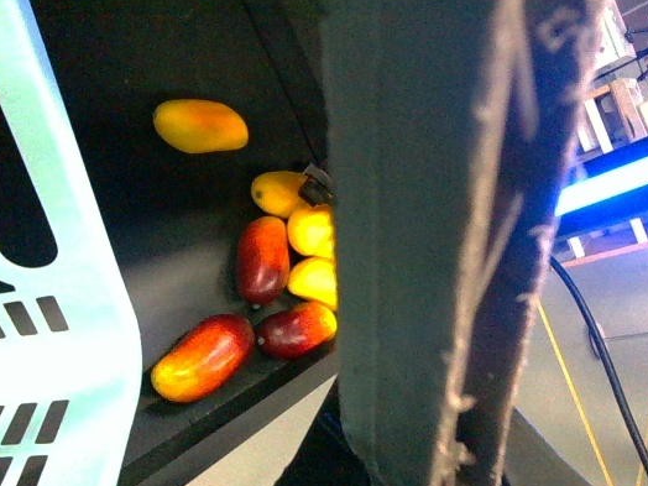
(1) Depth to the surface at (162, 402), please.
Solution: Roughly 458 mm from the viewpoint.
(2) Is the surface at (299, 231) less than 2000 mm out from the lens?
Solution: yes
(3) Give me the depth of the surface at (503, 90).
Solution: That's 45 mm.
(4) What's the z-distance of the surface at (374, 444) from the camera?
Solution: Its depth is about 65 mm.
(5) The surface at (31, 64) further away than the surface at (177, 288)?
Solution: no
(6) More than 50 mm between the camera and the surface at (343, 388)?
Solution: yes
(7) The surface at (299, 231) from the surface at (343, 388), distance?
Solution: It comes to 564 mm.
